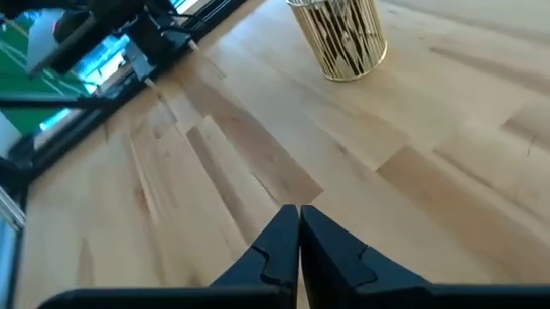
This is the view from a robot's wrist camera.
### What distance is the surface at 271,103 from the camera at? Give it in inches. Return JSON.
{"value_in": 16.3}

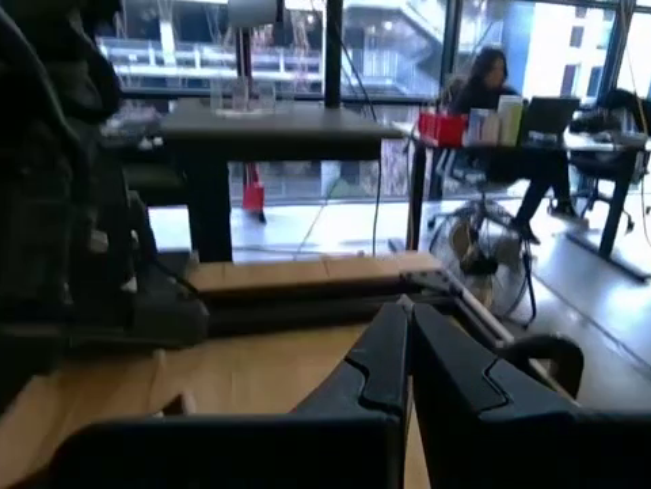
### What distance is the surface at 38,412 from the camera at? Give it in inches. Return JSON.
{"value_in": 14.2}

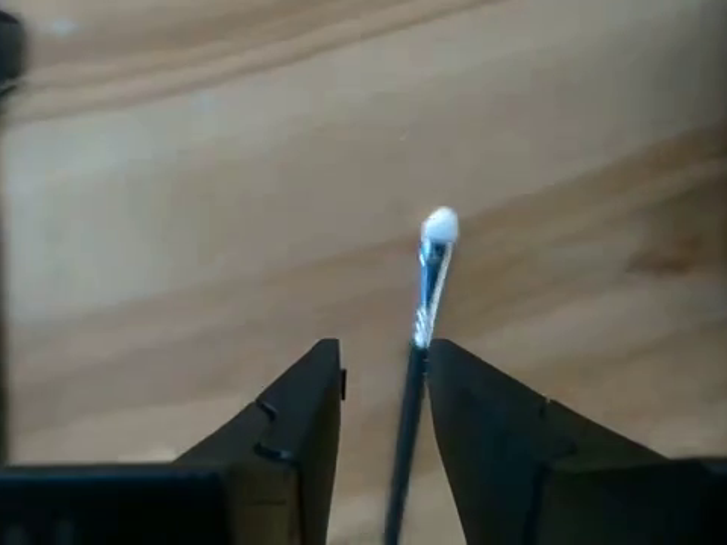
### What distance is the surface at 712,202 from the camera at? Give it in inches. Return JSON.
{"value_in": 5.6}

